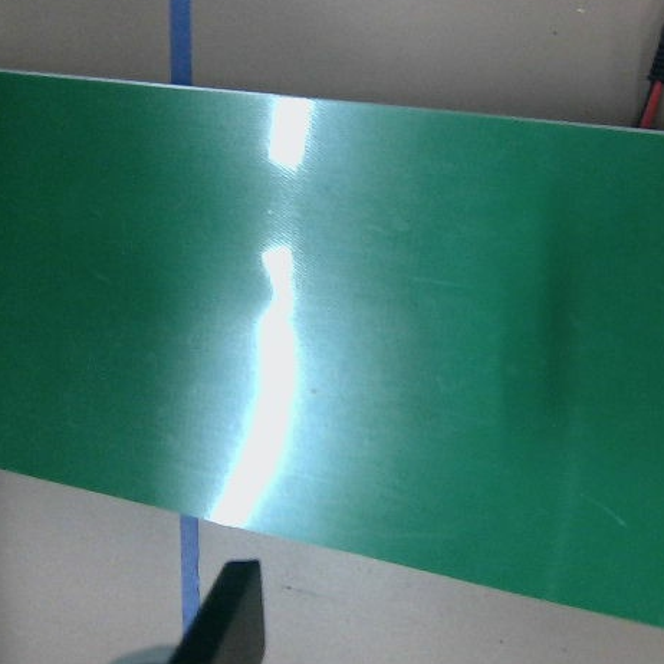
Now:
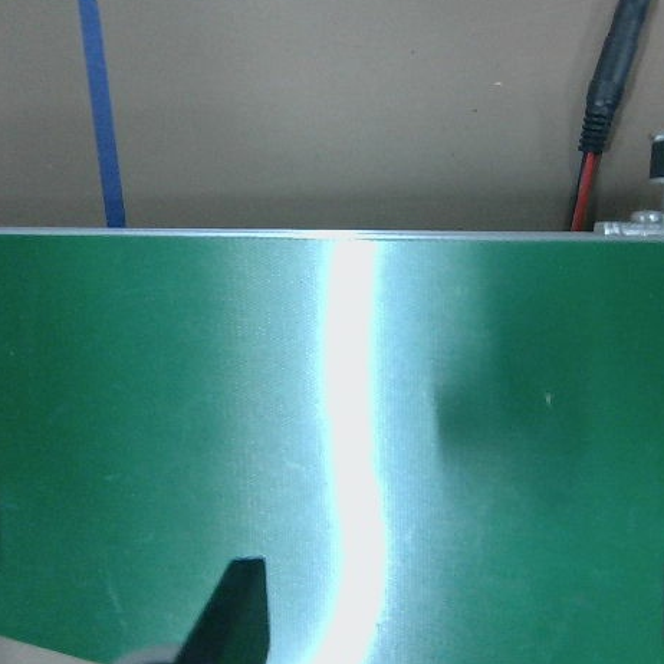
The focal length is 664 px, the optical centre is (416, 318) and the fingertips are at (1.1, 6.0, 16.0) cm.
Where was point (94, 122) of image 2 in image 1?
[170, 0]
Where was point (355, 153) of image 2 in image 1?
[438, 57]
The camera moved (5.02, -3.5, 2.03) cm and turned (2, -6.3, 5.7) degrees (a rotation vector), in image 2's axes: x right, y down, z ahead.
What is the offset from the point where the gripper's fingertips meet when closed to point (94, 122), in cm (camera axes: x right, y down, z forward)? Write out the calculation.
Same point in image 1: (170, 0)
Lens distortion: small
With the camera's turn undone = (170, 0) rotated by (-2, 6.3, -5.7) degrees = (226, 60)
Shift in x = 226 - 94 = 132 px
Pixels from centre = 226 - 416 = -190 px
Depth = (focal length * move right - pixels from centre * move ahead) / shift = (664 * 5.02 - (-190) * 2.03) / 132 = (3333.28 - (-385.7)) / 132 = 3718.98 / 132 = 28.2 cm
Right of the camera = (x - centre x) * depth / focal length = (94 - 416) * 28.2 / 664 = -13.7 cm
Down from the camera = (y - centre y) * depth / focal length = (122 - 318) * 28.2 / 664 = -8.3 cm
From the fingertips = (right, down, depth) - fingertips = (-13.7, -8.3, 28.2) - (1.1, 6.0, 16.0) = (-14.8, -14.3, 12.2) cm
Between the fingers? no
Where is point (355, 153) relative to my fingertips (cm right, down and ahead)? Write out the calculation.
Same point in image 1: (438, 57)
Lens distortion: small
With the camera's turn undone = (438, 57) rotated by (-2, 6.3, -5.7) degrees = (486, 77)
Shift in x = 486 - 355 = 131 px
Pixels from centre = 486 - 416 = 70 px
Depth = (focal length * move right - pixels from centre * move ahead) / shift = (664 * 5.02 - 70 * 2.03) / 131 = (3333.28 - 142.1) / 131 = 3191.18 / 131 = 24.4 cm
Right of the camera = (x - centre x) * depth / focal length = (355 - 416) * 24.4 / 664 = -2.2 cm
Down from the camera = (y - centre y) * depth / focal length = (153 - 318) * 24.4 / 664 = -6.1 cm
From the fingertips = (right, down, depth) - fingertips = (-2.2, -6.1, 24.4) - (1.1, 6.0, 16.0) = (-3.3, -12.1, 8.4) cm
Between the fingers? no
